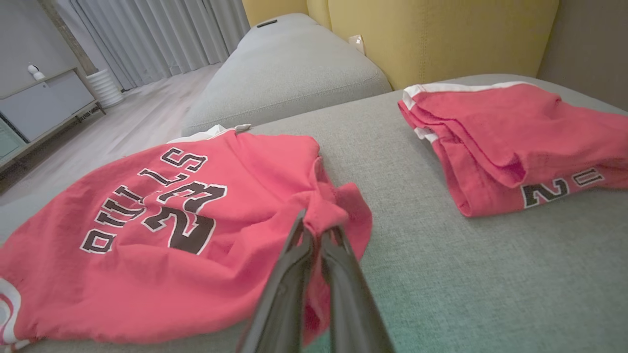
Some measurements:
From pixel 550,325, how far is the red cloth seen at 162,230?
Just about 27.4 cm.
Which is closer: pixel 128,66, pixel 394,203?
Closer: pixel 394,203
How far is the red cloth seen at 162,230 from where the picture was taken?
Maybe 20.9 cm.
Estimate the distance from the camera to pixel 187,189.
23.5 cm.
